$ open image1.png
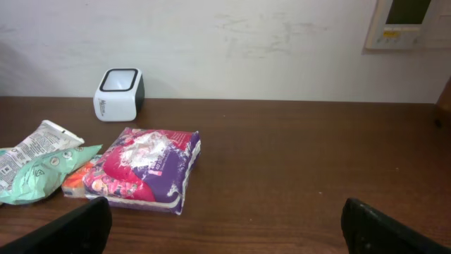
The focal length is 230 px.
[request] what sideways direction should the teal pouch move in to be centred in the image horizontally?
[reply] right
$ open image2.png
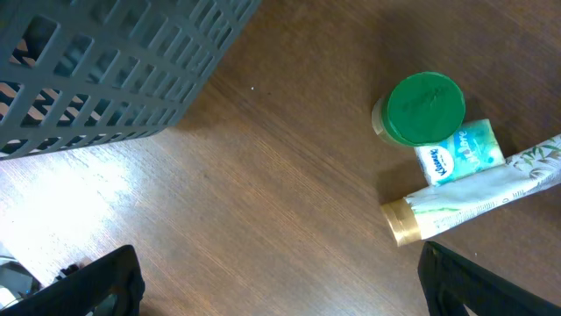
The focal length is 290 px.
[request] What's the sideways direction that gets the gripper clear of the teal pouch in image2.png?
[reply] left
